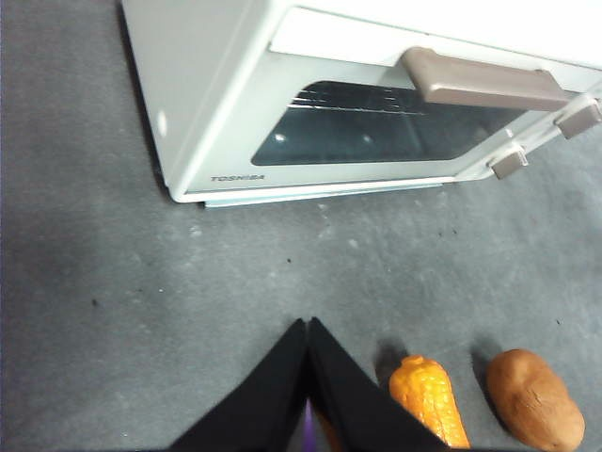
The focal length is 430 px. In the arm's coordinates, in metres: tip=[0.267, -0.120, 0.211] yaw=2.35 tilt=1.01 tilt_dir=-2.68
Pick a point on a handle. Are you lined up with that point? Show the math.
Handle: pixel (444, 79)
Going straight down, the gripper lands at: (174, 427)
Gap right in the image ≈ 0.071 m
Gap up in the image ≈ 0.138 m
Image right, in the arm's axes = (cos(yaw), sin(yaw)) = (cos(2.35), sin(2.35)) = (-0.703, 0.711)
Image up, in the arm's axes = (-sin(yaw), cos(yaw)) = (-0.711, -0.703)
Move = gap right × image right + gap up × image up = 0.071 × (-0.703, 0.711) + 0.138 × (-0.711, -0.703) = (-0.148, -0.047) m
Target = tip + move = (0.267, -0.120) + (-0.148, -0.047) = (0.119, -0.167) m
Length of the move = √((-0.148)² + (-0.047)²) = 0.155 m
Lined up (within 0.02 m)? 0.155 ≥ 0.02, so no
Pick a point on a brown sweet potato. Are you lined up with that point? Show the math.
Brown sweet potato: pixel (533, 404)
Going straight down, the gripper lands at: (174, 427)
Gap right in the image ≈ 0.283 m
Gap up in the image ≈ 0.028 m
Image right, in the arm's axes = (cos(yaw), sin(yaw)) = (cos(2.35), sin(2.35)) = (-0.703, 0.711)
Image up, in the arm's axes = (-sin(yaw), cos(yaw)) = (-0.711, -0.703)
Move = gap right × image right + gap up × image up = 0.283 × (-0.703, 0.711) + 0.028 × (-0.711, -0.703) = (-0.219, 0.182) m
Target = tip + move = (0.267, -0.120) + (-0.219, 0.182) = (0.048, 0.062) m
Length of the move = √((-0.219)² + 0.182²) = 0.285 m
Lined up (within 0.02 m)? 0.285 ≥ 0.02, so no
